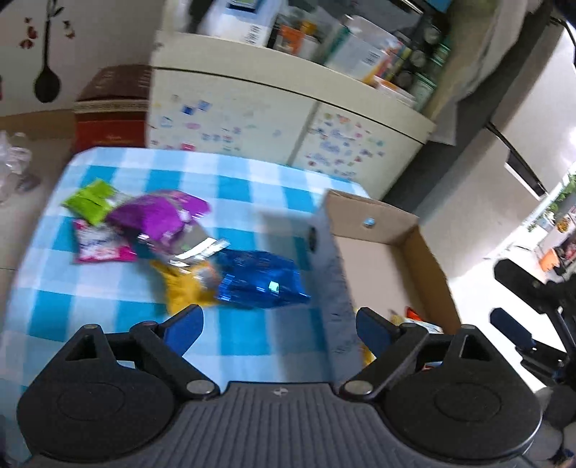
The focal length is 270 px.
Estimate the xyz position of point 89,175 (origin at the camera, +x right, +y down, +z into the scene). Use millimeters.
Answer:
(-287, -108, 317)

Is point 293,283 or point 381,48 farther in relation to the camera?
point 381,48

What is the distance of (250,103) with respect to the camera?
1.211 ft

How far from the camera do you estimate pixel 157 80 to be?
0.301 m

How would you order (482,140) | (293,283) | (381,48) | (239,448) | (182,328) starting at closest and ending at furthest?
(239,448)
(182,328)
(293,283)
(381,48)
(482,140)

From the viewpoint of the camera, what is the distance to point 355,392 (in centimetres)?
5.9

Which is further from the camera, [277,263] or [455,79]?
[455,79]

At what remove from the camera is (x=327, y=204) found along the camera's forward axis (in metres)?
0.341

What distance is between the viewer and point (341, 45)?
303mm

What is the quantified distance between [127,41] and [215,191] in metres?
0.657

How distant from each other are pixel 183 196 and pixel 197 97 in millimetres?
174

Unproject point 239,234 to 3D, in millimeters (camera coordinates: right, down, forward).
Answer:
(-53, -17, 344)

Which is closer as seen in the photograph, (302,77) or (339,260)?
(339,260)

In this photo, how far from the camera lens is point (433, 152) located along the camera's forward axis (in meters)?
0.524

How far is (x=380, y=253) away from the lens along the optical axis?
406mm

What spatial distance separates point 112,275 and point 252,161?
0.301m

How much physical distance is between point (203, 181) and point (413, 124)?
407mm

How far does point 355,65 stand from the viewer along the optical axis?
33.8 cm

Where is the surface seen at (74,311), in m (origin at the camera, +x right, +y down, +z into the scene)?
(-0.212, 0.067, 0.210)

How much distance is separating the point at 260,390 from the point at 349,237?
1.184ft

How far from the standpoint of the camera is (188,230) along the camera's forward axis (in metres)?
0.275

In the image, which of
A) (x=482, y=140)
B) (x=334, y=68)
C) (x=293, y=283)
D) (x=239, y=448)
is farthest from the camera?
(x=482, y=140)

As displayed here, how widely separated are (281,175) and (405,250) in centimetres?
25.2
